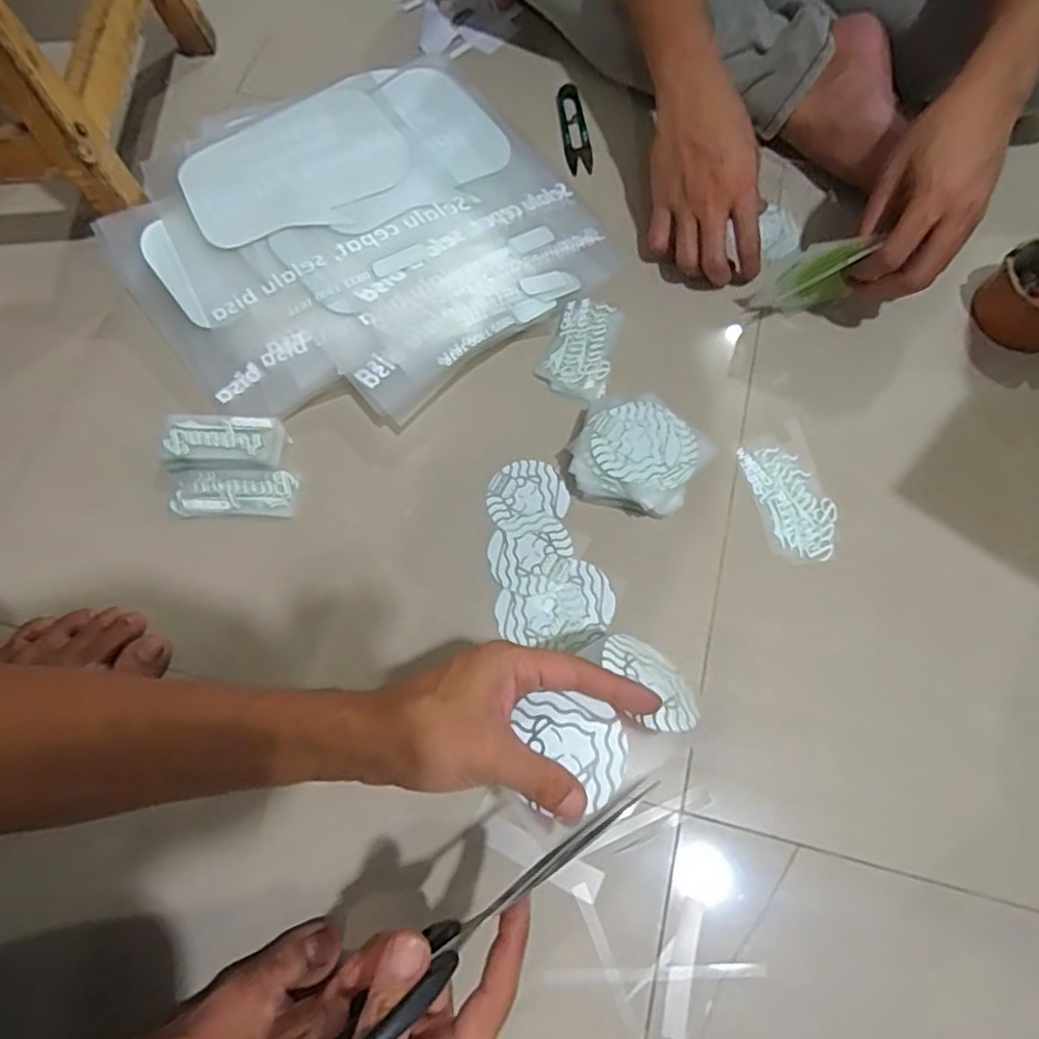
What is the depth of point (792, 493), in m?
0.53
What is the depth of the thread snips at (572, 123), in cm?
67.2
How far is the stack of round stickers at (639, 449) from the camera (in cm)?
52.2
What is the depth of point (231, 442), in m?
0.53
